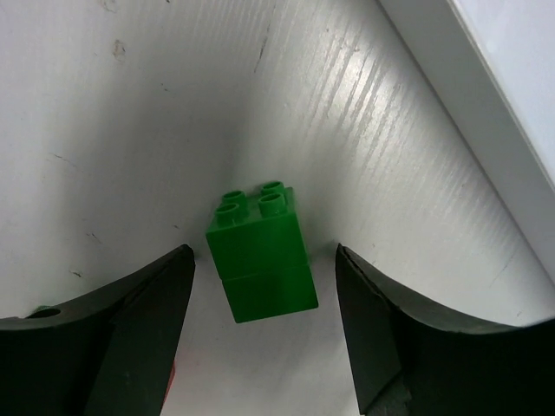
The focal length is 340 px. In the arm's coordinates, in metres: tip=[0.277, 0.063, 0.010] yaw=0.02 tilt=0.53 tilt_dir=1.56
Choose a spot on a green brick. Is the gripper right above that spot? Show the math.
Green brick: at (253, 233)
Going straight down, the gripper lands at: (263, 250)
Gap right in the picture ~ -0.002 m
Gap up in the picture ~ 0.021 m
Picture right, in the arm's axes = (cos(yaw), sin(yaw)) = (cos(0.02), sin(0.02)) = (1.000, 0.020)
Picture up, in the arm's axes = (-sin(yaw), cos(yaw)) = (-0.020, 1.000)
Move = gap right * picture right + gap up * picture up = -0.002 * (1.000, 0.020) + 0.021 * (-0.020, 1.000) = (-0.002, 0.021) m
Goal = tip + move = (0.277, 0.063) + (-0.002, 0.021) = (0.275, 0.084) m
Length of the move = sqrt((-0.002)**2 + 0.021**2) = 0.021 m
Lined up (within 0.02 m)? 0.021 >= 0.02, so no
